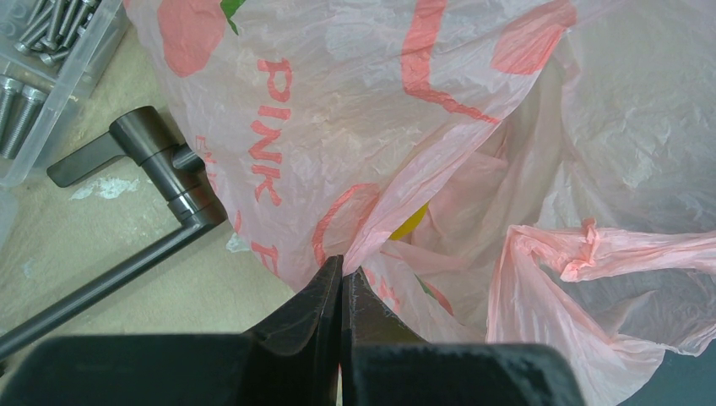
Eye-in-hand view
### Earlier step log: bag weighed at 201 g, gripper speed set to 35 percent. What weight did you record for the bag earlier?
I recorded the bag's weight as 201 g.

### Please compare pixel <306, 35> and pixel <307, 240> and say which is nearer to the camera.
pixel <306, 35>

### In terms of depth, which comes first from the camera: the dark metal crank handle at <160, 169> or the thin translucent pink plastic bag at <355, 127>?
the thin translucent pink plastic bag

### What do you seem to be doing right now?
I seem to be gripping the edge of a plastic bag, perhaps to open or move it.

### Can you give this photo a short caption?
Gripper at a plastic bag

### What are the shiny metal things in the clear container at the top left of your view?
They look like metal bolts or screws.

